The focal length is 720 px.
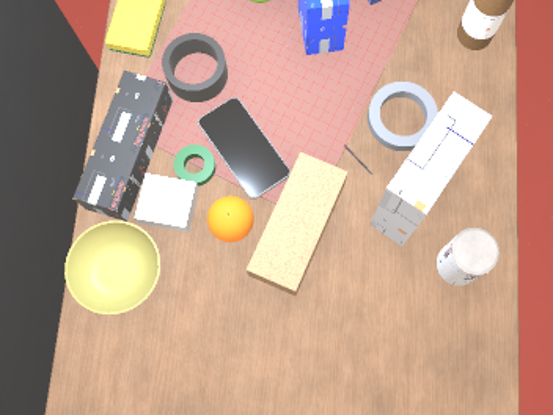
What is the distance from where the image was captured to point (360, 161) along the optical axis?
3.722 feet

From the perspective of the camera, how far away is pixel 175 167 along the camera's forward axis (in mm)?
1123

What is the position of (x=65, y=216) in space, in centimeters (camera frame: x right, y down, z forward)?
(-48.7, 1.9, 170.5)

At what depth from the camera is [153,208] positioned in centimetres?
109.2

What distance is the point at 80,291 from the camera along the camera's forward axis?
1081mm

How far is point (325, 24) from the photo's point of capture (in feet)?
3.566

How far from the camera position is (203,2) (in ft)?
3.971

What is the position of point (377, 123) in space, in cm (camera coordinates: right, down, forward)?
(16.1, -13.3, 112.9)

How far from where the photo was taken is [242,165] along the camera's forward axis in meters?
1.132

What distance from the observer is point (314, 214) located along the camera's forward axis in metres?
1.059

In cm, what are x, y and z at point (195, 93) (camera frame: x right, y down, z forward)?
(-12.6, -17.9, 113.2)

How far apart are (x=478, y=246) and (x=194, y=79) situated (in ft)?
1.728

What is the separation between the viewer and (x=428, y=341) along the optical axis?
107.1 cm
